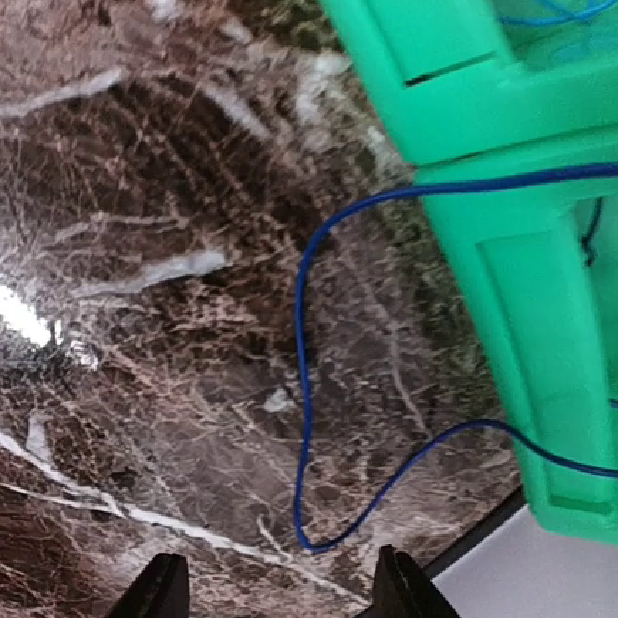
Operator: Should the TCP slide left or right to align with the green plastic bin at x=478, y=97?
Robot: right
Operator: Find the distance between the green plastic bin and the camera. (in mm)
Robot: 70 mm
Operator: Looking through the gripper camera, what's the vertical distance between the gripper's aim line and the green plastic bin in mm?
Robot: up: 92 mm
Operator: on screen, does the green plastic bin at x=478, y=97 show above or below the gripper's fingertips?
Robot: above
